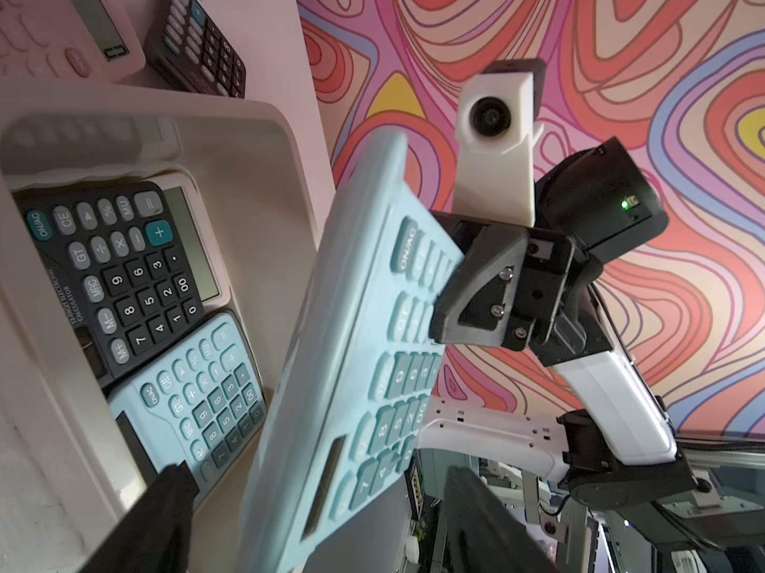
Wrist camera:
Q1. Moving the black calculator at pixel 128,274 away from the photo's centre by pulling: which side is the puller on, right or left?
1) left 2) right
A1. 1

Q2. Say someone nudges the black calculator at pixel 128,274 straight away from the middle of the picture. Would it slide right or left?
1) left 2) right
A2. 1

